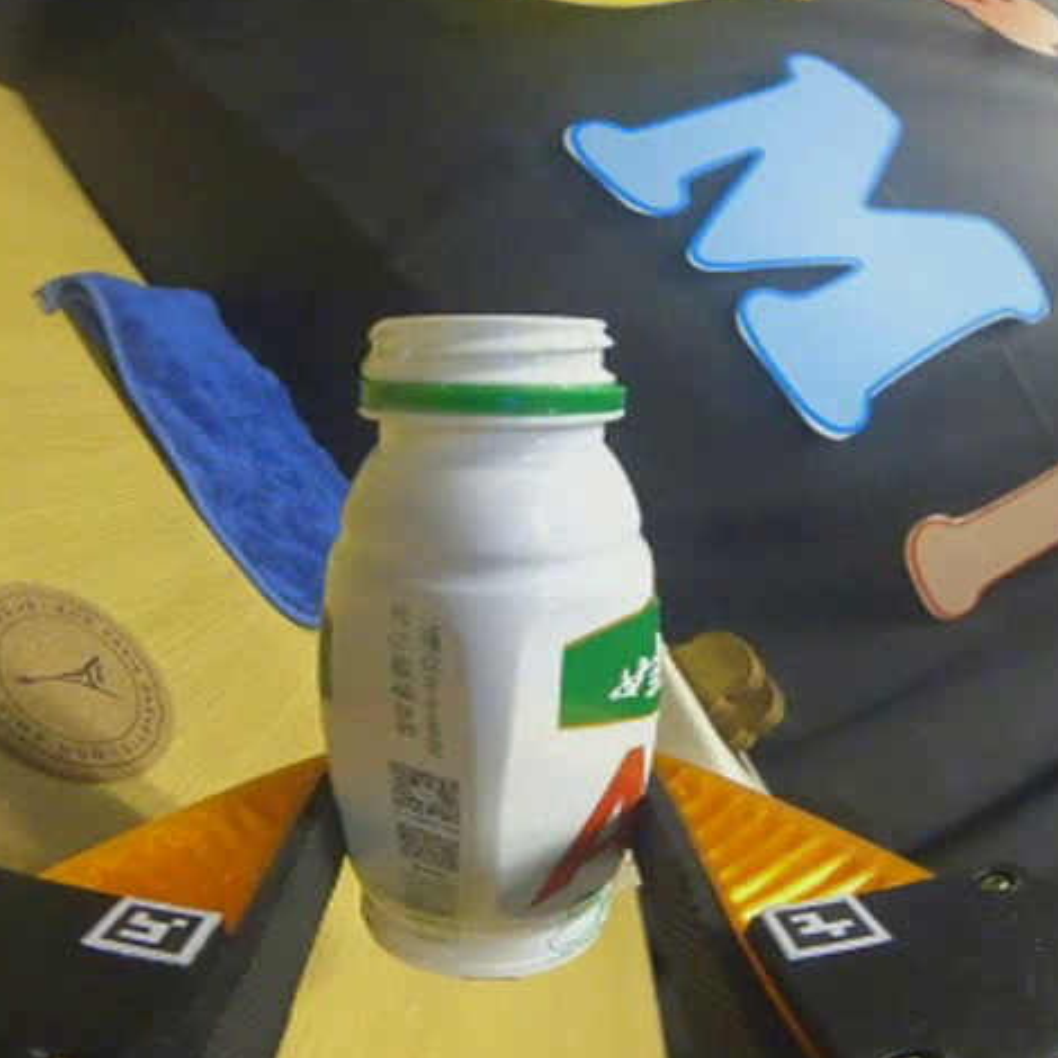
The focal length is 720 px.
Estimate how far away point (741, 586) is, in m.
0.534
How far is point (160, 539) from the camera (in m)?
0.274
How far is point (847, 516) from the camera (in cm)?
50.9
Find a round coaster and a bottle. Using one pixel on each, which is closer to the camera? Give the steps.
Round coaster: pixel (52, 671), depth ≈ 17.6 cm
Bottle: pixel (491, 649), depth ≈ 9.4 cm
Comparison: 9.4 < 17.6
Closer: bottle
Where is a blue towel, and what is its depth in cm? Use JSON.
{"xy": [262, 480], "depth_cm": 35.2}
